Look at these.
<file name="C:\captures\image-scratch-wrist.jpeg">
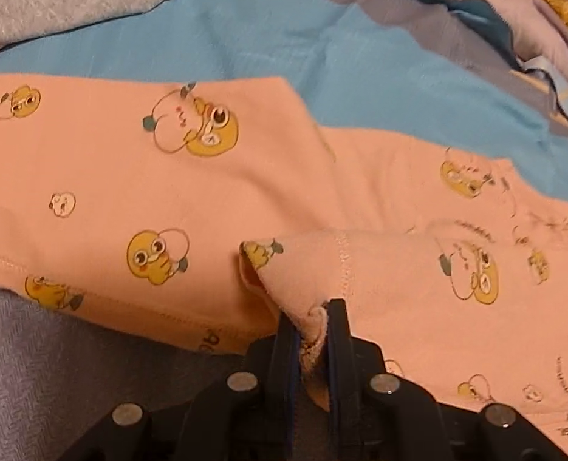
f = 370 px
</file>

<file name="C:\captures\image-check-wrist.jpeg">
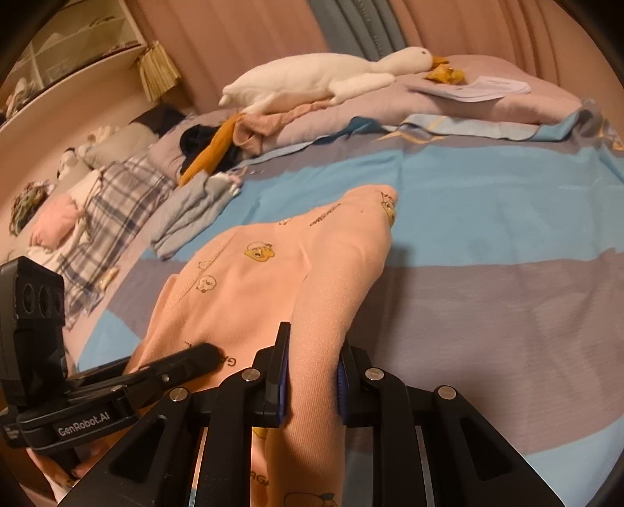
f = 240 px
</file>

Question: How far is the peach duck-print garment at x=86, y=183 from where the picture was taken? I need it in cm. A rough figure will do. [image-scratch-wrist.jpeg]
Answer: 15 cm

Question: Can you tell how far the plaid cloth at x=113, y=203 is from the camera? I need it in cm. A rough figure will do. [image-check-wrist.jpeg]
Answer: 67 cm

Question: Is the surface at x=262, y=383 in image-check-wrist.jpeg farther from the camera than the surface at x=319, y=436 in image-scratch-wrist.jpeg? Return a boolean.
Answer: false

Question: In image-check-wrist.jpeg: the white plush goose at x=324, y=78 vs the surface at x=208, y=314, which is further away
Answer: the white plush goose at x=324, y=78

